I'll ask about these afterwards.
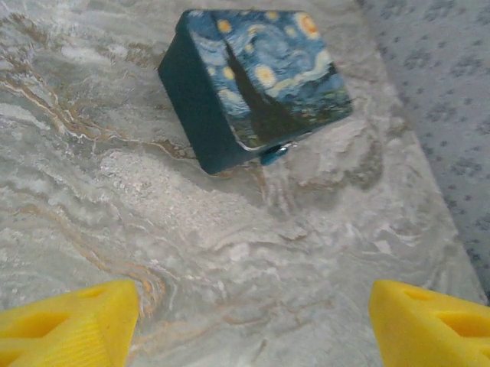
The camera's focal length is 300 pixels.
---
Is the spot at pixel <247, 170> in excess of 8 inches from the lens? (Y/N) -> Y
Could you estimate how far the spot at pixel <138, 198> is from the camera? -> approximately 10.1 inches
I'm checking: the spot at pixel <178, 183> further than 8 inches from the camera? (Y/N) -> Y
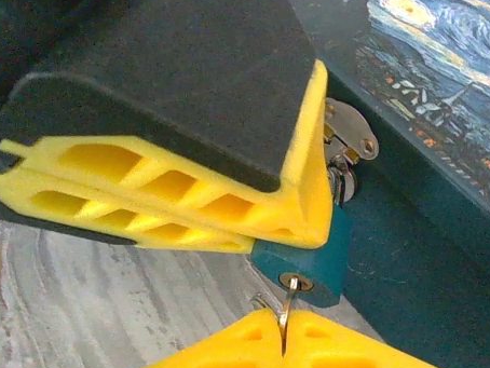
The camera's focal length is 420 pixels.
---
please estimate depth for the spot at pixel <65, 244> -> approximately 5.8 inches
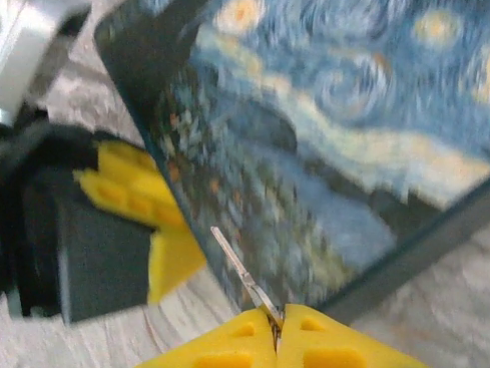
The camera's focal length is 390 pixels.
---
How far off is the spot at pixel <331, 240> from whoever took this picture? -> approximately 4.6 inches
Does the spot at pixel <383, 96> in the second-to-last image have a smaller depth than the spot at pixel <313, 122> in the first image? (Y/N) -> Y
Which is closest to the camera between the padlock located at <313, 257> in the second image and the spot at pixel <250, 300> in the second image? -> the padlock located at <313, 257> in the second image
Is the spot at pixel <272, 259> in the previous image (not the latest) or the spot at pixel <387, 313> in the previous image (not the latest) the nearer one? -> the spot at pixel <272, 259> in the previous image (not the latest)
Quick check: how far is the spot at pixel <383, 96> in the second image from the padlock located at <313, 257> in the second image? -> approximately 2.0 inches
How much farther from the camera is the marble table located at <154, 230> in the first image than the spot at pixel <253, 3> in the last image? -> 3.9 inches
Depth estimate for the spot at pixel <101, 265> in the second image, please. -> approximately 5.8 inches
